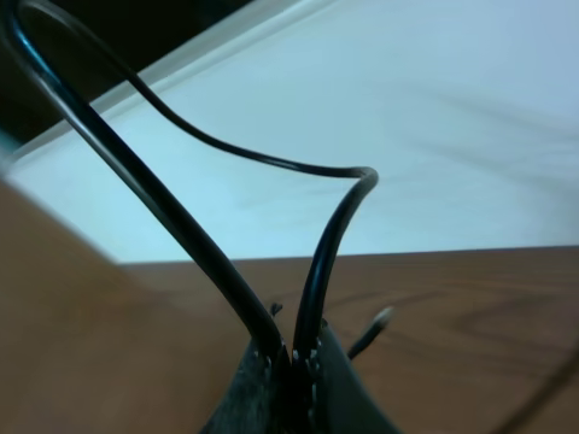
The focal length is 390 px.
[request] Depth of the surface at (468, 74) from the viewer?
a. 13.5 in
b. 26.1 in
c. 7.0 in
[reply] a
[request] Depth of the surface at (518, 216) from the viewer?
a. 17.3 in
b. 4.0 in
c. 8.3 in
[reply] a
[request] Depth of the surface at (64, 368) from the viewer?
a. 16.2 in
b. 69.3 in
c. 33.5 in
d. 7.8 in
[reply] c
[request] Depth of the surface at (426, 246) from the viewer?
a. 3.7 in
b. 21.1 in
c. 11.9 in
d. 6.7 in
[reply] b
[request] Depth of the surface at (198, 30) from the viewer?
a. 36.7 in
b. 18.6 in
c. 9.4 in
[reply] b
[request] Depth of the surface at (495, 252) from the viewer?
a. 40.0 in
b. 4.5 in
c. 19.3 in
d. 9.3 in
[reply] c
